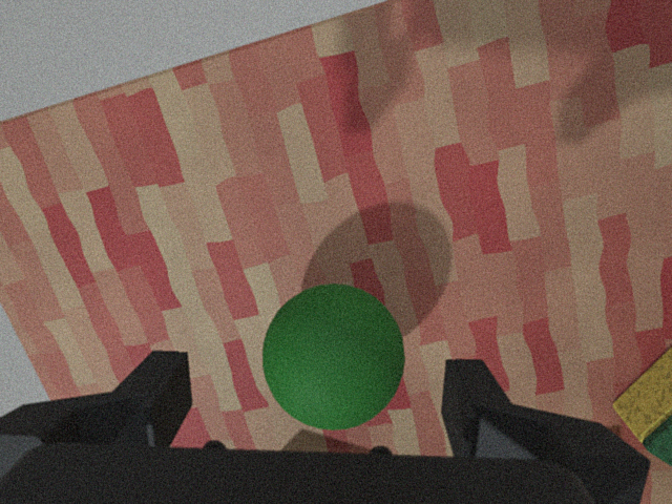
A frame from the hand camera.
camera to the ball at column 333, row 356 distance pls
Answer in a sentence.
From the viewpoint of this photo, the ball at column 333, row 356 is 7.3 in away.
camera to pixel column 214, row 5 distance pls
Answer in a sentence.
From the viewpoint of this photo, pixel column 214, row 5 is 39.2 in away.
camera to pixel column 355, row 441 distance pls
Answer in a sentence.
From the viewpoint of this photo, pixel column 355, row 441 is 10.7 in away.
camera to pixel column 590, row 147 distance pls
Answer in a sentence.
From the viewpoint of this photo, pixel column 590, row 147 is 8.3 in away.
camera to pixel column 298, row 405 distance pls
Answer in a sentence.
From the viewpoint of this photo, pixel column 298, row 405 is 7.6 in away.
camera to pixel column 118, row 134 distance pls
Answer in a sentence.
From the viewpoint of this photo, pixel column 118, row 134 is 9.0 in away.
